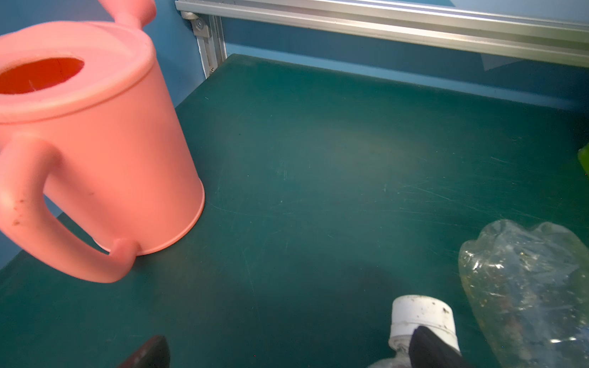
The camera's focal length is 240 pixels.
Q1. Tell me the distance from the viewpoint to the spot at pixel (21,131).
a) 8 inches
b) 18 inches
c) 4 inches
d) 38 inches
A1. c) 4 inches

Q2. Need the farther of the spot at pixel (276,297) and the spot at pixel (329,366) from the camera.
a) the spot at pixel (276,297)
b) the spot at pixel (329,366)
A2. a) the spot at pixel (276,297)

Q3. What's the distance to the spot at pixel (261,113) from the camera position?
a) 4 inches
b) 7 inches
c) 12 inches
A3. c) 12 inches

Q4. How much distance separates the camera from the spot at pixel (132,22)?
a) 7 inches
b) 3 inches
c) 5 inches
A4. a) 7 inches

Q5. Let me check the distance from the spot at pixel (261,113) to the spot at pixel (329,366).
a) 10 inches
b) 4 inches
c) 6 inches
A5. a) 10 inches

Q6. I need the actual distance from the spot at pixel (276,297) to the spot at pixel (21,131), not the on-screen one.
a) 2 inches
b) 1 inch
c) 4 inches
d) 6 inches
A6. d) 6 inches

